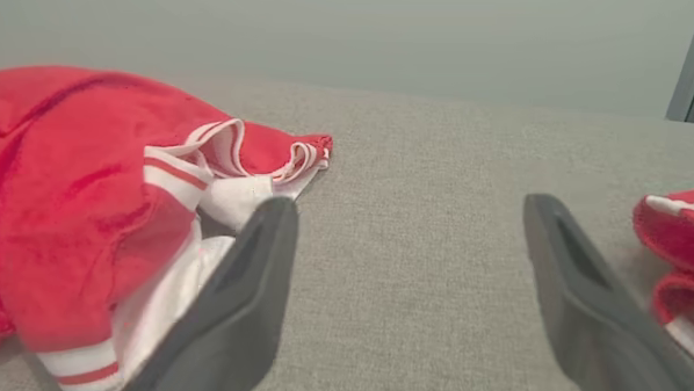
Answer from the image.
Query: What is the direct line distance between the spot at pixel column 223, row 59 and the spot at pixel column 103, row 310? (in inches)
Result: 22.2
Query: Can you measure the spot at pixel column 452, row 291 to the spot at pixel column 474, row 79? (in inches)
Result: 18.8
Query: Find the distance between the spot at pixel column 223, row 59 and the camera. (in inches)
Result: 29.0
